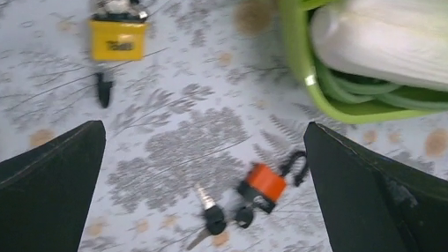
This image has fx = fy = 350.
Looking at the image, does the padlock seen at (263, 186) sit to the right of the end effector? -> yes
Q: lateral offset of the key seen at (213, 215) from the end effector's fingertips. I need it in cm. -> right: 0.7
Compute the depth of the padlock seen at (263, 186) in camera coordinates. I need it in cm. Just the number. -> 37.1
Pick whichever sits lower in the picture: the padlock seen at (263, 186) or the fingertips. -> the padlock seen at (263, 186)
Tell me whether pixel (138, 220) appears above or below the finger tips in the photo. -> below
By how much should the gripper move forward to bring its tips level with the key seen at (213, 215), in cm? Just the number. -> 5.2
